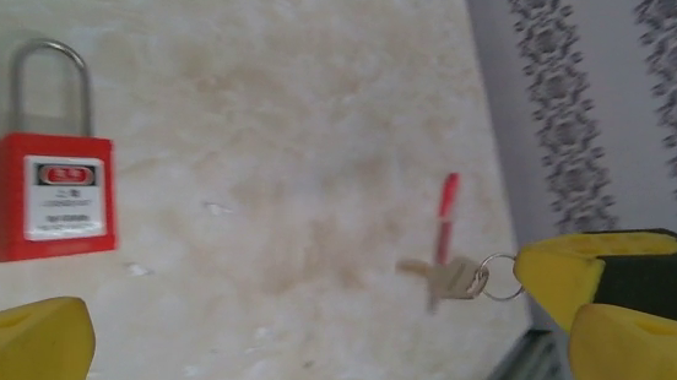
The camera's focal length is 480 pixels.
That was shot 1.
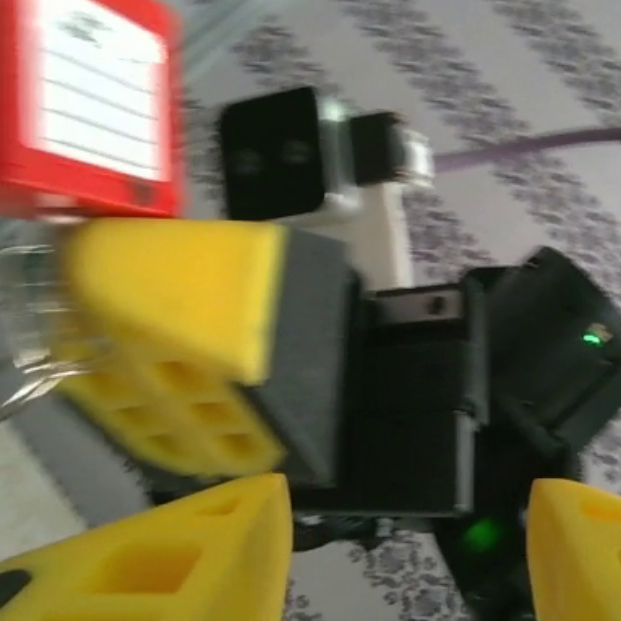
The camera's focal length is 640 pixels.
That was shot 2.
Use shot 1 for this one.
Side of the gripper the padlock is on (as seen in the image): left
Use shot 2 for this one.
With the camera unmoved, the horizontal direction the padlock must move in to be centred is right.
